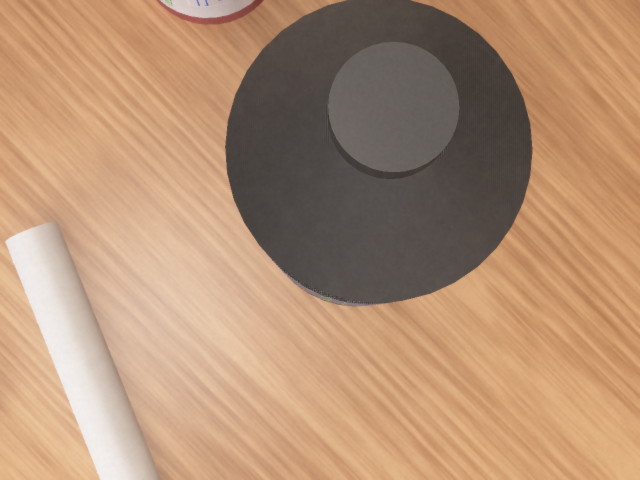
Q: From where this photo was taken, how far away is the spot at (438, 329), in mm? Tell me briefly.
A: The estimated depth of the spot at (438, 329) from the camera is 617mm.
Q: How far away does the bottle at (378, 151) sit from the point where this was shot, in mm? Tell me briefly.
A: In this image, the depth of the bottle at (378, 151) is roughly 309mm.
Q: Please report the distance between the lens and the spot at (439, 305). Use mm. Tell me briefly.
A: The spot at (439, 305) sits 618mm from the camera.
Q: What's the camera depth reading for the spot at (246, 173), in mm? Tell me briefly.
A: Seen from the camera, the spot at (246, 173) lies at a depth of 377mm.
